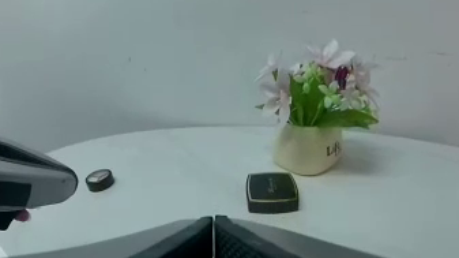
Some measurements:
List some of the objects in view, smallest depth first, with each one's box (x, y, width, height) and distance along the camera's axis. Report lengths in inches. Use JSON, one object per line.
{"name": "pink flower bouquet", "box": [256, 40, 123, 88], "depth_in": 8.4}
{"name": "black square box", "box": [247, 172, 51, 42], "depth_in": 9.4}
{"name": "white flower pot", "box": [274, 124, 68, 52], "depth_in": 11.4}

